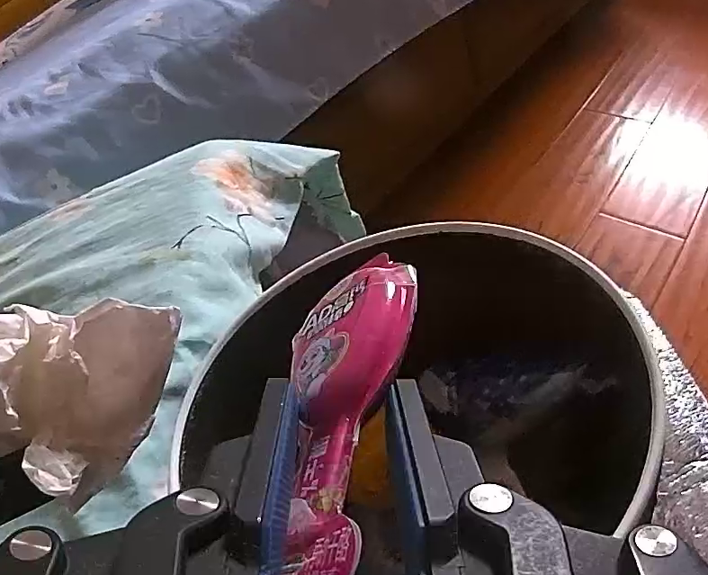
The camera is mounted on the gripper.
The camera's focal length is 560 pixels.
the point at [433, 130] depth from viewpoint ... 101.0 cm.
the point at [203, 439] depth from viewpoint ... 24.0 cm.
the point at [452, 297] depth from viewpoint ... 28.4 cm.
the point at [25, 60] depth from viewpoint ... 137.1 cm.
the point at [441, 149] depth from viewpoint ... 111.8 cm.
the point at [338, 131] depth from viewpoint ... 84.9 cm.
